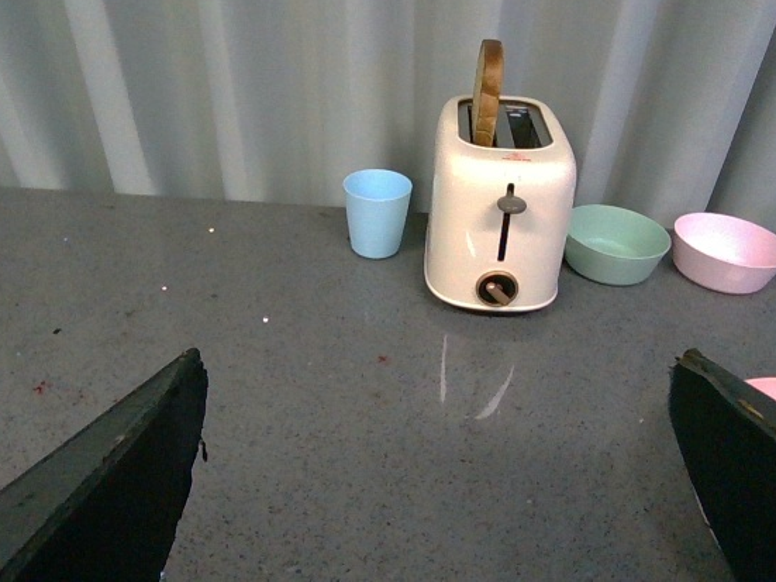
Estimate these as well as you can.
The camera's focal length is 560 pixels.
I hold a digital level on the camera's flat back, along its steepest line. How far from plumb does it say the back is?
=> 35 deg
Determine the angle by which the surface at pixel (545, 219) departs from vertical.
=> 0 deg
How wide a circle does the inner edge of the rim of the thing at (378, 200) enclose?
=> 0.071 m
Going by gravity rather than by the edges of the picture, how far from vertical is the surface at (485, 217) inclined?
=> 1 deg
